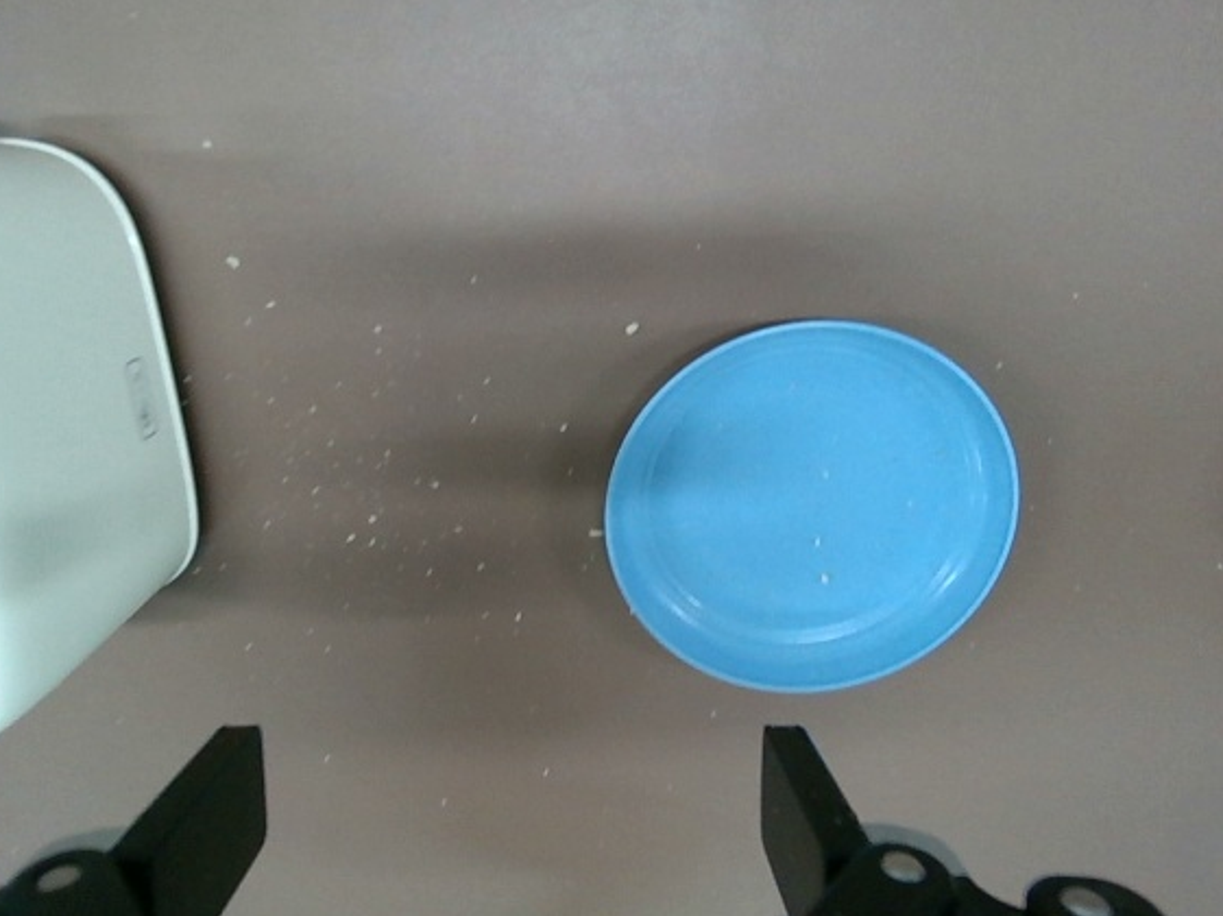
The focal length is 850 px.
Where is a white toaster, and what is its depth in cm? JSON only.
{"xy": [31, 511], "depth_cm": 31.8}
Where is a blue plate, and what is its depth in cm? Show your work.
Location: (812, 500)
Opposite edges: (607, 505), (1016, 505)
Span in the image = 1016 - 607 = 409 px
Actual span ≈ 19.8 cm
Depth = focal length * actual span / span in the image = 850 * 19.8 / 409 = 41.1 cm
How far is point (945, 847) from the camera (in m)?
0.503
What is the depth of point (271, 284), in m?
0.412
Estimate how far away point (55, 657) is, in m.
0.339
